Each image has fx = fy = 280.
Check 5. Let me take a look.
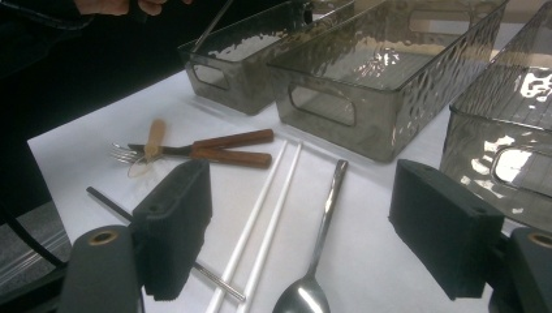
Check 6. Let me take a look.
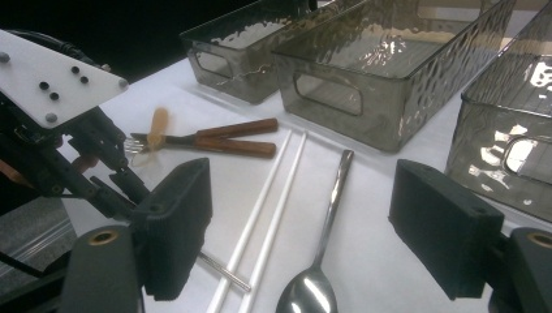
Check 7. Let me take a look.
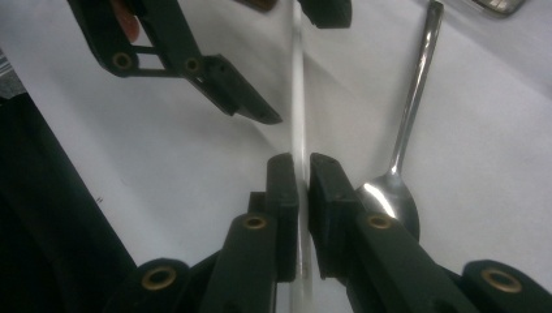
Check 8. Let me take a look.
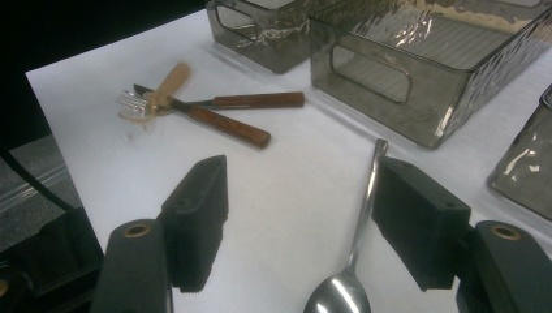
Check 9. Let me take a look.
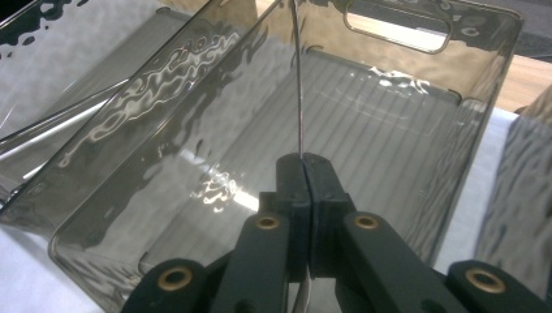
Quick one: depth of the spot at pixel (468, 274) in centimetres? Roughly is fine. 5
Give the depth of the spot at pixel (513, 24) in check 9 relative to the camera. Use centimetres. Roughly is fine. 18
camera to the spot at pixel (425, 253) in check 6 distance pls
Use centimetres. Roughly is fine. 8
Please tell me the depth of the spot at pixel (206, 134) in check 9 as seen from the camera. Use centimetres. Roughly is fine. 20
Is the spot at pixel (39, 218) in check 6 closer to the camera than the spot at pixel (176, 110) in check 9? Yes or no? no
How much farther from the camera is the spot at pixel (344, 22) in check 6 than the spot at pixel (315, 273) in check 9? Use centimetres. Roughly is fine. 29
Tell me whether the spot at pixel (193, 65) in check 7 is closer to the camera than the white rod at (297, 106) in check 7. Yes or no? yes
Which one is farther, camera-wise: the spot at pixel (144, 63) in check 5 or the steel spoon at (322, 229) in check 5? spot at pixel (144, 63) in check 5
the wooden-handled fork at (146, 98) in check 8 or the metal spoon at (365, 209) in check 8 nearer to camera metal spoon
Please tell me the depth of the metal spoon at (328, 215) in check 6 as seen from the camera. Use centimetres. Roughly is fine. 22
